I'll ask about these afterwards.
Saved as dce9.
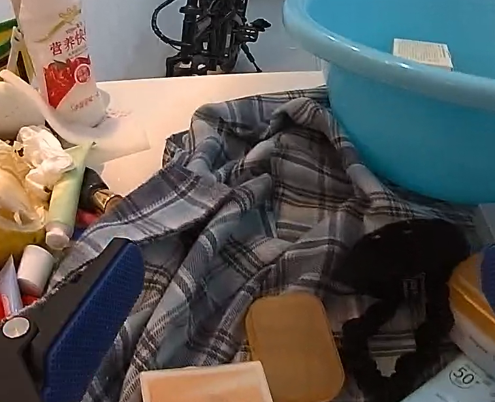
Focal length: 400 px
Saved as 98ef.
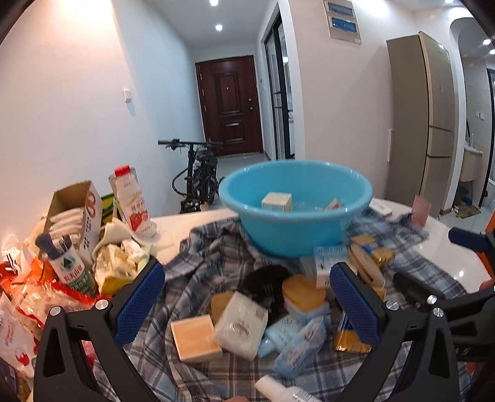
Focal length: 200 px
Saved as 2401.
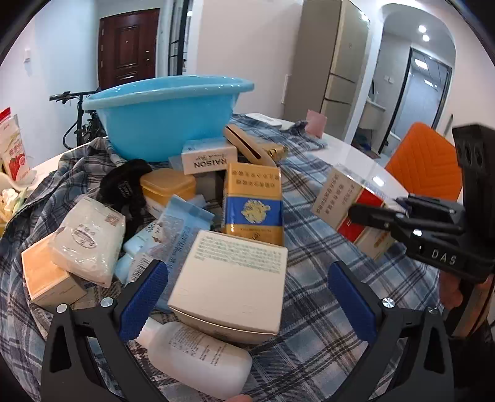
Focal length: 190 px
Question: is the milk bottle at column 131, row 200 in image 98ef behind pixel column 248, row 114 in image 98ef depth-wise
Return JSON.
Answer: {"result": false}

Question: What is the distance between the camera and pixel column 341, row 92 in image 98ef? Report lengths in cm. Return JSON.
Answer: {"result_cm": 129.6}

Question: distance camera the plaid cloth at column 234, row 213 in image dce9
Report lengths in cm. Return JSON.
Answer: {"result_cm": 23.6}

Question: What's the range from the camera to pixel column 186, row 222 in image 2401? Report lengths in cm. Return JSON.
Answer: {"result_cm": 14.2}

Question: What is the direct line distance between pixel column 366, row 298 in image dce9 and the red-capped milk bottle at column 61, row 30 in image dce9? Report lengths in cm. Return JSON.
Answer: {"result_cm": 33.1}

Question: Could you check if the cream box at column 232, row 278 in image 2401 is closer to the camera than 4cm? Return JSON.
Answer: {"result": false}

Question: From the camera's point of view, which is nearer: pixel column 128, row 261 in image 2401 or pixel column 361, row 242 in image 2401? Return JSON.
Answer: {"result": "pixel column 128, row 261 in image 2401"}

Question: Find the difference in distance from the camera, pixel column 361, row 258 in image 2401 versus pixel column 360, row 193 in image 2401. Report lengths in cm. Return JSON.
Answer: {"result_cm": 4.0}

